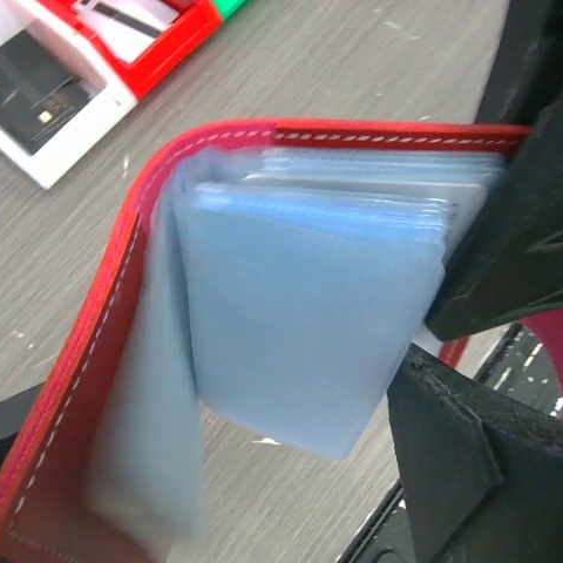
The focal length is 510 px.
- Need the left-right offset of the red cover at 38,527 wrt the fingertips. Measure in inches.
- 1.4 inches to the left
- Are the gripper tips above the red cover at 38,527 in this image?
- yes
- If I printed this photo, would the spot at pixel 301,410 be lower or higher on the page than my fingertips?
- lower
